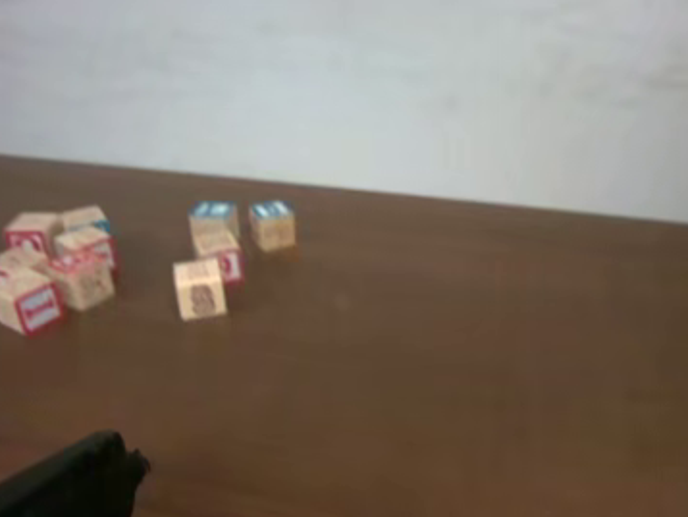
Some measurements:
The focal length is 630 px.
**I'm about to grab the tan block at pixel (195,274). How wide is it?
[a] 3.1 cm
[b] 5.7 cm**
a

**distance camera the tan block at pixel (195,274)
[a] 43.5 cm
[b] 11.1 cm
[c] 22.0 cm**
a

